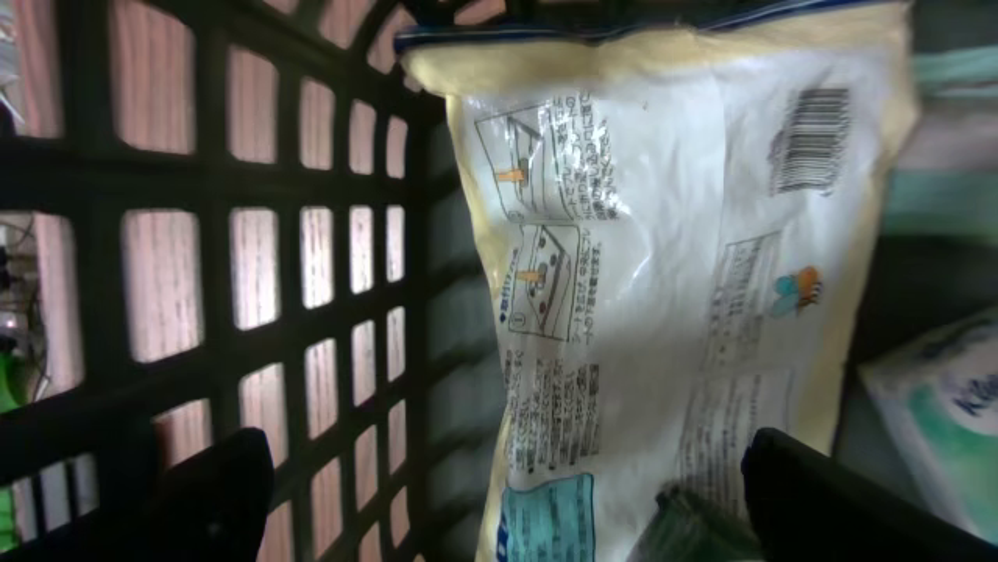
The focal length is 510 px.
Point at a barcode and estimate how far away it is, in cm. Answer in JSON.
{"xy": [816, 130], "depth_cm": 12.2}
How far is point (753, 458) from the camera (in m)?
0.090
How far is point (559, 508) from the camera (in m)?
0.154
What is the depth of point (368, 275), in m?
0.154
